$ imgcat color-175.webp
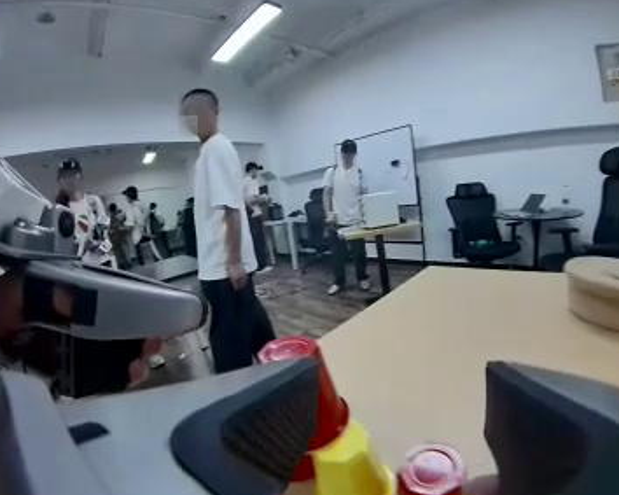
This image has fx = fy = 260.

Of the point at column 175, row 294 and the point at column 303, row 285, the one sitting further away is the point at column 303, row 285.
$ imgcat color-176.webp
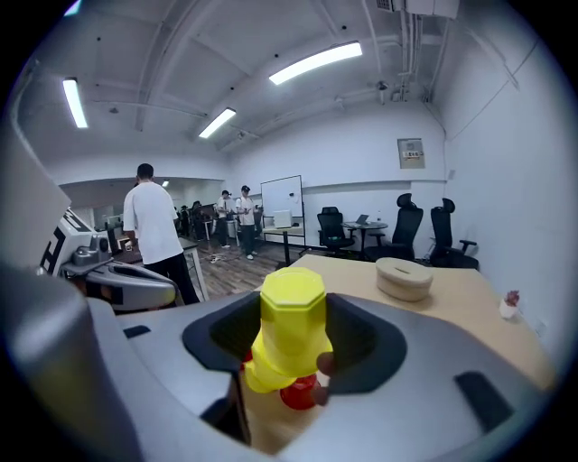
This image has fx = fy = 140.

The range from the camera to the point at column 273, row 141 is 10.5 ft.
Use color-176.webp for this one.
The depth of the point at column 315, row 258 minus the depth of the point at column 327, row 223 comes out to -6.0 ft.
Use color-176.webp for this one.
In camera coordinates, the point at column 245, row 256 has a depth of 9.7 ft.
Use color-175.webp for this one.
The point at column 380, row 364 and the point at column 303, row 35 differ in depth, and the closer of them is the point at column 380, row 364.
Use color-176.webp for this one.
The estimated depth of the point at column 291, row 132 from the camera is 9.5 ft.
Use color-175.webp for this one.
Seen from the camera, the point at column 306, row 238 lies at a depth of 13.5 ft.
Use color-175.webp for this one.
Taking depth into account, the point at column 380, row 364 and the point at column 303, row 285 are 9.7 ft apart.
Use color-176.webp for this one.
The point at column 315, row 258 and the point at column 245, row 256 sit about 8.4 ft from each other.
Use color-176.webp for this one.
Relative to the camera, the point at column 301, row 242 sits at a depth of 10.9 ft.
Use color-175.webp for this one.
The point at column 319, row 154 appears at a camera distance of 13.1 ft.
